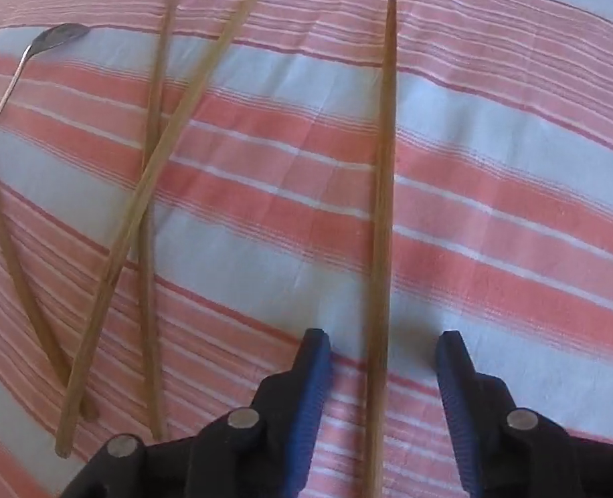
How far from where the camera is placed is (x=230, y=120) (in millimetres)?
162

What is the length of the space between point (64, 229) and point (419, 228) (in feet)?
0.503

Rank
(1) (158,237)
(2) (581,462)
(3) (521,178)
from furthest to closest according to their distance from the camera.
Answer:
(1) (158,237), (3) (521,178), (2) (581,462)

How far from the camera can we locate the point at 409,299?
12.7cm

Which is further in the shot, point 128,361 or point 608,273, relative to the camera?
point 128,361

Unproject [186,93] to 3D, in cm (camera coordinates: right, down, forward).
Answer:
(-5.6, -6.8, 17.1)

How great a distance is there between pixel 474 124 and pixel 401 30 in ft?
0.188

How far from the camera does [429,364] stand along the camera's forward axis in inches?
4.75

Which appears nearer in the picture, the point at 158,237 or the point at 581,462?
the point at 581,462

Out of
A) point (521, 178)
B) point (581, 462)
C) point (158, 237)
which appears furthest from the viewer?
point (158, 237)

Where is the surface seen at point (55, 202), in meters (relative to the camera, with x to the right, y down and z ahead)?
(-0.123, -0.021, 0.172)

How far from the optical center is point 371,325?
128 mm

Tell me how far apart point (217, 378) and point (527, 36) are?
18.8cm

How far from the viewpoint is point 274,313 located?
136 mm

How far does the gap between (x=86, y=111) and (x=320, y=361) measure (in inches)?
6.83

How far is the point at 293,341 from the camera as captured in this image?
0.433 feet

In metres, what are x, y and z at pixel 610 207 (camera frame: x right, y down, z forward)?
(0.109, -0.014, 0.119)

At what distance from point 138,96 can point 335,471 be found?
0.588 ft

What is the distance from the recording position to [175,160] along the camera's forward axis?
0.162m

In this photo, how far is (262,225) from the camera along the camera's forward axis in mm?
146

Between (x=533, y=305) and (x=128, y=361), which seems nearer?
(x=533, y=305)

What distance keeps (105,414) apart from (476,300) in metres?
0.143

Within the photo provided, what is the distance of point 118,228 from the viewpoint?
15.9 centimetres
